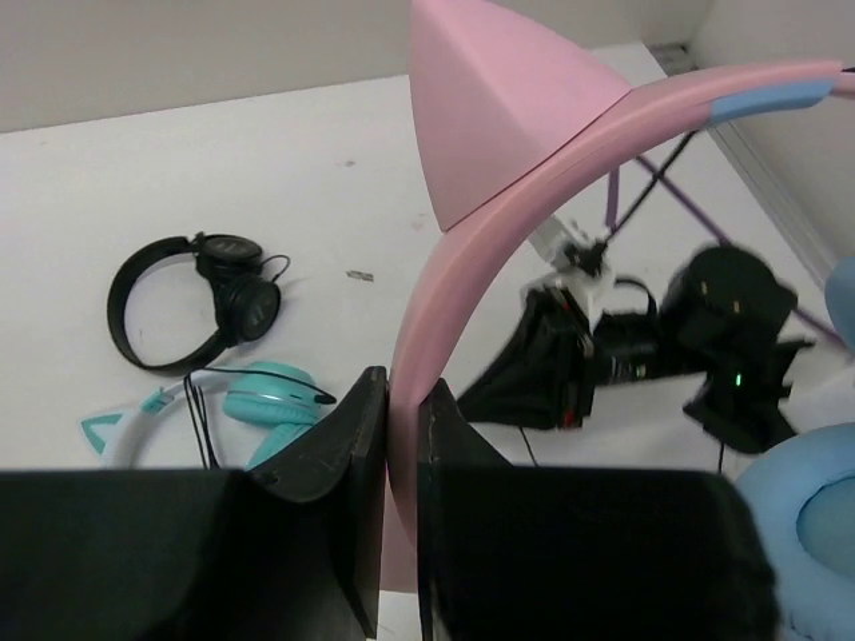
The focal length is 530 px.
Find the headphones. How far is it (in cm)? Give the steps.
Pixel: (247, 301)
Opposite edges: (112, 285), (272, 321)
Apparent size = √((272 - 112)² + (321 - 285)²) = 164 px
True size ≈ 17.0 cm
Depth = focal length × true size / apparent size = 530 × 17.0 / 164 = 54.9 cm
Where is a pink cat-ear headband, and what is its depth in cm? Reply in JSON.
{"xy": [524, 120], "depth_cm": 10.0}
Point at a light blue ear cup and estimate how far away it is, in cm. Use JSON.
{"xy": [265, 401], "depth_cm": 44.7}
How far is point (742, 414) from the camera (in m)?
0.358
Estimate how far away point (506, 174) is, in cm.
10.3
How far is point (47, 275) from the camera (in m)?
0.559
